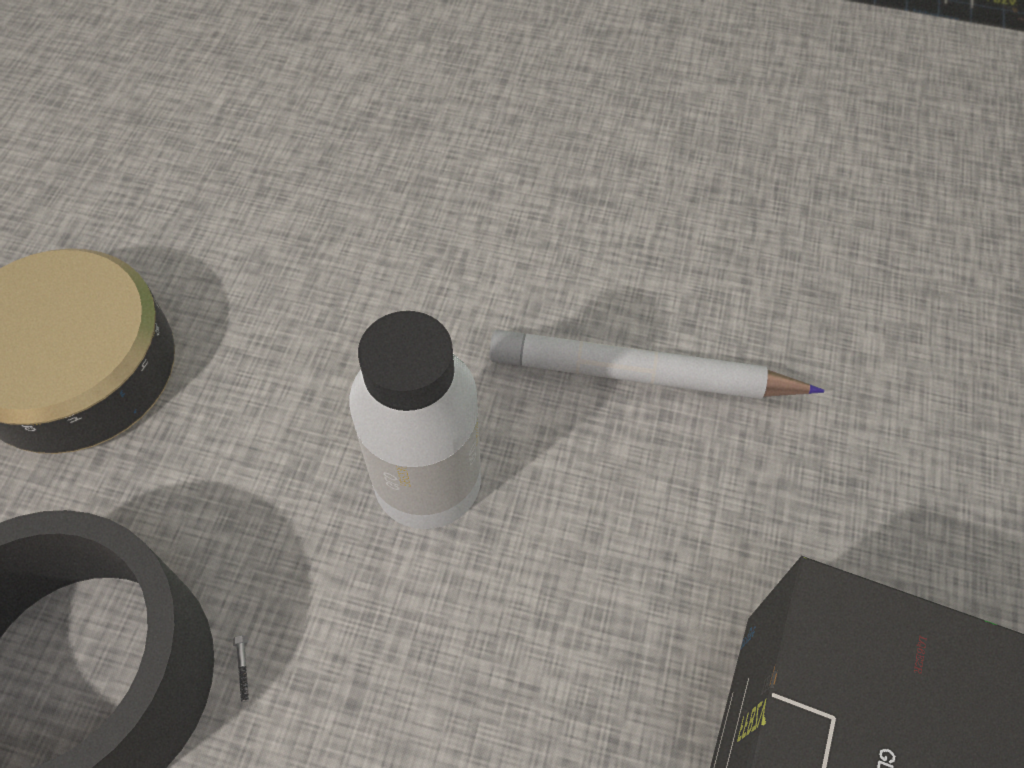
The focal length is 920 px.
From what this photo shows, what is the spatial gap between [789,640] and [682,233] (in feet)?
0.740

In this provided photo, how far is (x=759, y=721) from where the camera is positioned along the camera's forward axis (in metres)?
0.266

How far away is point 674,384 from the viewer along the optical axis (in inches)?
15.42

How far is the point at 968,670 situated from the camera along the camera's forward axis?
0.882 feet

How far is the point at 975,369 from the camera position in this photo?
1.331 ft

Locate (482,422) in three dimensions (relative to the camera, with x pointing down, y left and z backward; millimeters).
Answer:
(16, 13, -390)

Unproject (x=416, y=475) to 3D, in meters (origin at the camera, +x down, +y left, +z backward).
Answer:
(0.032, 0.033, -0.321)

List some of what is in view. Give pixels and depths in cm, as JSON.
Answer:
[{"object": "can", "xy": [77, 350], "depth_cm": 36.5}, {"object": "bolt", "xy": [242, 666], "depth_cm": 33.5}]

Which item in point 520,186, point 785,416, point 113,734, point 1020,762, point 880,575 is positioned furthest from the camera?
point 520,186

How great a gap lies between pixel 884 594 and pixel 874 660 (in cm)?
2.1

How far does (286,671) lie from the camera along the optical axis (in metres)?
0.338

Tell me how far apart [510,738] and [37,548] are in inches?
7.07

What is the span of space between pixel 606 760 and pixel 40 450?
25.4cm

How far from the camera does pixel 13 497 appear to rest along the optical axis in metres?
0.371

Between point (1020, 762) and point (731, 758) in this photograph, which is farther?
point (731, 758)

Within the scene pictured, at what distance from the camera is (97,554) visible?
12.97 inches

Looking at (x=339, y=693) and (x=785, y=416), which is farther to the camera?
(x=785, y=416)

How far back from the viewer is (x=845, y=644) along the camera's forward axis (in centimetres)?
27.2
